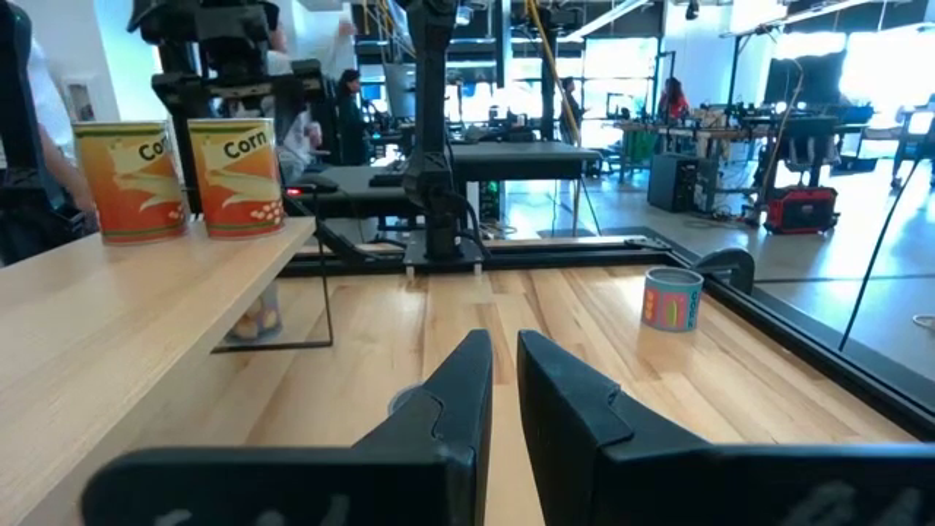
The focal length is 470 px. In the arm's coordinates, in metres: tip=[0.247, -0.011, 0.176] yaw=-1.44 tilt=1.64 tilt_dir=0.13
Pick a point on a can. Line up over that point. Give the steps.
Can: pixel (124, 151)
Going straight down, the gripper lands: below the picture
Offset right in the picture ≈ -0.283 m
Offset up in the picture ≈ 0.281 m
Picture right, in the arm's axes = (cos(yaw), sin(yaw)) = (cos(-1.44), sin(-1.44)) = (0.130, -0.991)
Picture up, in the arm's axes = (-sin(yaw), cos(yaw)) = (0.991, 0.130)
Move = offset right * picture right + offset up * picture up = -0.283 * (0.130, -0.991) + 0.281 * (0.991, 0.130) = (0.242, 0.317) m
Goal = tip + move = (0.247, -0.011) + (0.242, 0.317) = (0.489, 0.306) m
Distance to move = sqrt(0.242^2 + 0.317^2) = 0.399 m
Lined up to begin with (within 0.02 m)? 0.399 >= 0.02, so no
